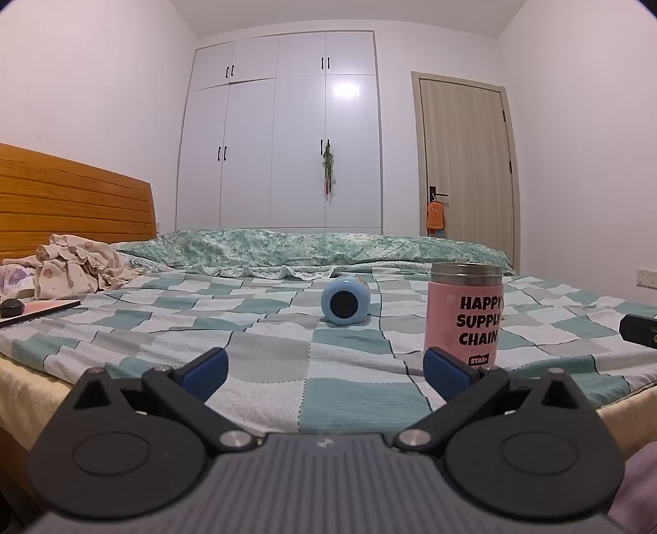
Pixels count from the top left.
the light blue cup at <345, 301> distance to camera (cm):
50
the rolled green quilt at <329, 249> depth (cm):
121
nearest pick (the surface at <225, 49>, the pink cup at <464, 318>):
pink cup at <464, 318>
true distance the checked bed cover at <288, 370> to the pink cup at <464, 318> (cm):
18
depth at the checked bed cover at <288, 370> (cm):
30
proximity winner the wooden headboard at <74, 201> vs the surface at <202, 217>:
wooden headboard at <74, 201>
